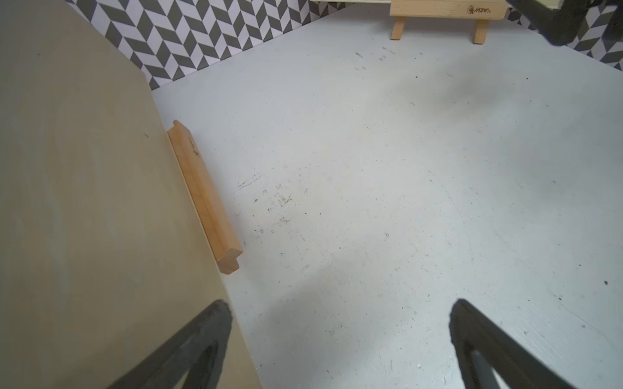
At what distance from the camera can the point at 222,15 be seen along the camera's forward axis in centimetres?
44.1

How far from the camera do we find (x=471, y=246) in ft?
0.822

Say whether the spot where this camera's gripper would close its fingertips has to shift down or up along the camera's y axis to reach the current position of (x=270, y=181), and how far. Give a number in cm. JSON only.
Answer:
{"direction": "up", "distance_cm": 7.8}

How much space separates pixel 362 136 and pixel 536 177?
0.794 feet

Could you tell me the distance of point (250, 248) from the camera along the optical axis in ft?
0.860

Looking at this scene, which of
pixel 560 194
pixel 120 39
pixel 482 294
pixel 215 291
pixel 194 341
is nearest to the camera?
pixel 194 341

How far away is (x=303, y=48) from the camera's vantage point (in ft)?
1.653

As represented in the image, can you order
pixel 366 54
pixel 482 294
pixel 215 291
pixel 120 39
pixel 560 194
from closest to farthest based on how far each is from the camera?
pixel 215 291
pixel 482 294
pixel 560 194
pixel 120 39
pixel 366 54

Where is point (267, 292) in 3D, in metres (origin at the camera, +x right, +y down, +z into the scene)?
(-0.059, 0.091, 0.235)

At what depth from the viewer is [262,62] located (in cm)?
48.3

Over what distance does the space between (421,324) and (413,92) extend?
1.207 ft

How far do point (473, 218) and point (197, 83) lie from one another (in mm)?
553

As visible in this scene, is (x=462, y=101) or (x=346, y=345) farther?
(x=462, y=101)

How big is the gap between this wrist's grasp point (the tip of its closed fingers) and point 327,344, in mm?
136

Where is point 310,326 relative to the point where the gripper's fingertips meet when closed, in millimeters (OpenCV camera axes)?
(-13, 65, 120)

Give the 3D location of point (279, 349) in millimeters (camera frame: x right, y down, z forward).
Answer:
(-42, 132, 207)

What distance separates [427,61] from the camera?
0.457 metres

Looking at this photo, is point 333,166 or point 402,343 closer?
point 402,343

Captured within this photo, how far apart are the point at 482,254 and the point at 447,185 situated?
9.1 cm

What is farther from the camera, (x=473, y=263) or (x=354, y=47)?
(x=354, y=47)

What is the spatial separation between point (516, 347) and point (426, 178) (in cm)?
26.1

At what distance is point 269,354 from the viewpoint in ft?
0.675

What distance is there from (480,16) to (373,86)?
22.1 cm

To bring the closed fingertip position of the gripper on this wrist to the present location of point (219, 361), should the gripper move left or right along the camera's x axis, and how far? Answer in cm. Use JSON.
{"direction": "left", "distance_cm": 4.2}

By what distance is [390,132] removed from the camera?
354mm

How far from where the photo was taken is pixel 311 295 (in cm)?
23.1

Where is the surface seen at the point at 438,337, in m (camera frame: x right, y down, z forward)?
(0.109, 0.120, 0.206)
